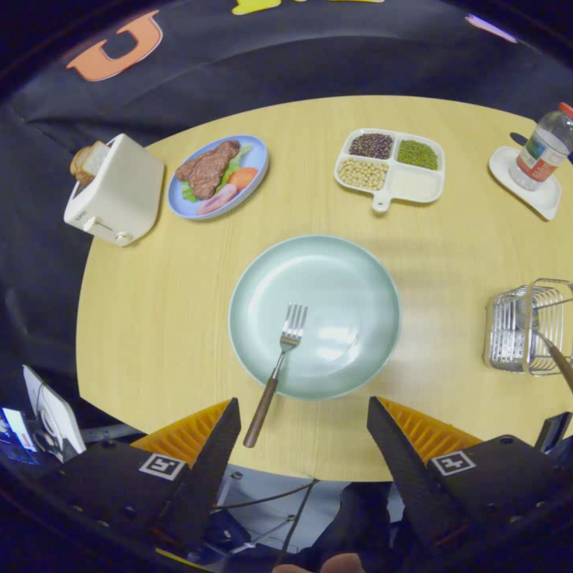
Question: Does a rightward nudge carry the toaster away from the centre or toward the centre of the image? Format: JSON
Answer: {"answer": "toward the centre"}

Question: If you had to point to where the toaster isn't, would you point right or left of centre? Format: JSON
Answer: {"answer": "right"}

